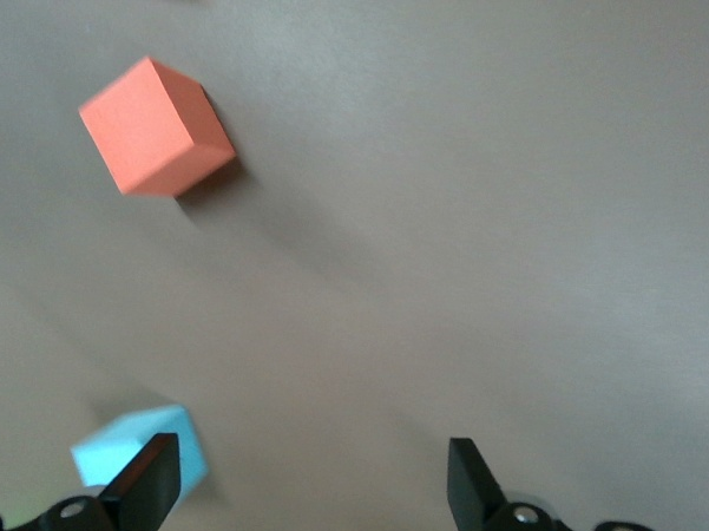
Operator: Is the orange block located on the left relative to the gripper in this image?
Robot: yep
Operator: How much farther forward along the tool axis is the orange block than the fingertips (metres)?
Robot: about 0.129 m
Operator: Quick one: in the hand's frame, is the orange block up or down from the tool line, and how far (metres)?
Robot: up 0.149 m
